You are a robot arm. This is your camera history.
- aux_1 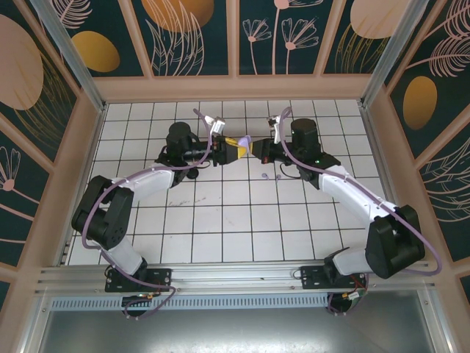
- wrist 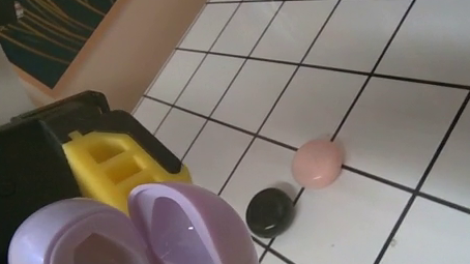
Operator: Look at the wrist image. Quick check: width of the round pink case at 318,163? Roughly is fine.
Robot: 5cm
